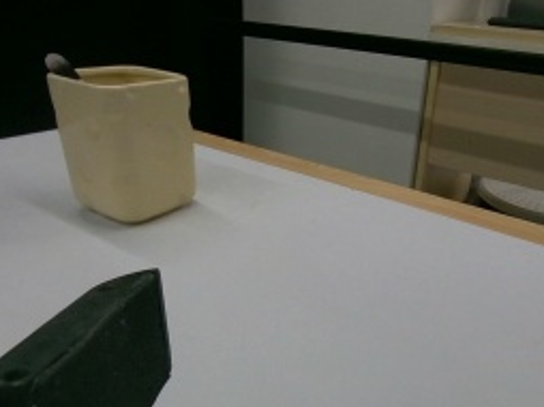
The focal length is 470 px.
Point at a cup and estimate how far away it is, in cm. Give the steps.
Pixel: (123, 108)
Edge pixels: (66, 150), (191, 136)
Size in pixels = √((191 − 66)² + (150 − 136)²) = 126 px
Physical size ≈ 9.5 cm
Distance from the camera = focal length × physical size ÷ size in pixels = 470 × 9.5 ÷ 126 = 35.4 cm
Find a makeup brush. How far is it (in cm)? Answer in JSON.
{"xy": [58, 67], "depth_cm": 35.0}
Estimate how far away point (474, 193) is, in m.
2.060
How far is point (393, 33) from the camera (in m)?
1.392
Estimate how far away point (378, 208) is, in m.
0.439
